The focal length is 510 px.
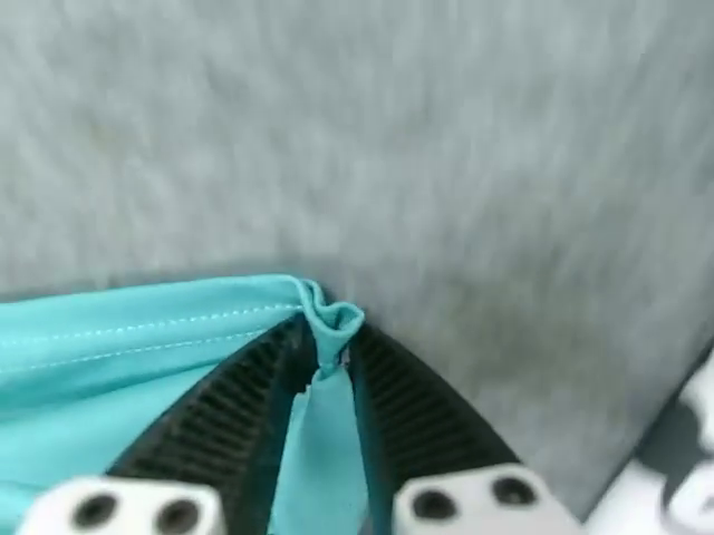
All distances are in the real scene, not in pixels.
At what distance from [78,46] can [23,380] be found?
0.08 m

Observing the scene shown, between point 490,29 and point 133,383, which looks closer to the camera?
point 490,29

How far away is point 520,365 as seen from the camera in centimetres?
12.7

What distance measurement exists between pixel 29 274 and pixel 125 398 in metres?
0.04

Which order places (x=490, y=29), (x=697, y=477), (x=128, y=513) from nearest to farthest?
(x=128, y=513) → (x=490, y=29) → (x=697, y=477)

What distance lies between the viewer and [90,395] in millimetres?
129

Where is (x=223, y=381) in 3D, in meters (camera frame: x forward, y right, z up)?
(0.101, -0.025, -0.024)

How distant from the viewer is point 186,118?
0.11 m

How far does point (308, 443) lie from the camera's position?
0.13 metres

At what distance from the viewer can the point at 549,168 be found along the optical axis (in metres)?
0.11

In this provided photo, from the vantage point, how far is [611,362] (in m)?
0.12

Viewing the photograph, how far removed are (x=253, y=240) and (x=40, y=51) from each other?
0.06 meters

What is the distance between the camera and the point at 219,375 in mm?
102

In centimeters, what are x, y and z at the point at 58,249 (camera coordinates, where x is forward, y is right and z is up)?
(11.9, -6.8, 0.3)

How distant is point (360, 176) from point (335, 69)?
0.02 metres

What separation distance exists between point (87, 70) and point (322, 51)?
48 mm

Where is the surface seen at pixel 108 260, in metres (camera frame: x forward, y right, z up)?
(0.119, -0.057, 0.000)

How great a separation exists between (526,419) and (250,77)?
0.11 meters

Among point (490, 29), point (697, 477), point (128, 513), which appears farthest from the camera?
point (697, 477)

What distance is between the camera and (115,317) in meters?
0.12

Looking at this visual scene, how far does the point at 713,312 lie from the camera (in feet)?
0.39

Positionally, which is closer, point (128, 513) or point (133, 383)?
point (128, 513)
